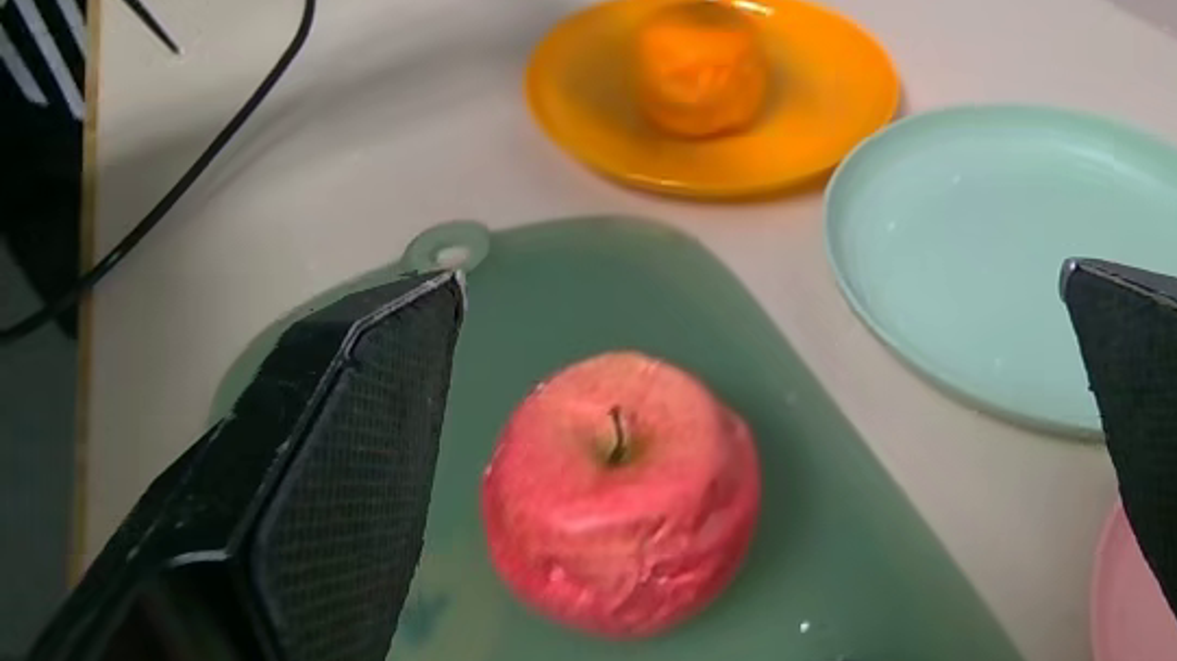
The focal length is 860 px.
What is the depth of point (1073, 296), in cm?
9.9
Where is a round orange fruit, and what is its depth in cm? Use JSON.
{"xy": [701, 66], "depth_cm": 41.2}
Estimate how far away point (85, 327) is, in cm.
35.2
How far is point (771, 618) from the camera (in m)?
0.261
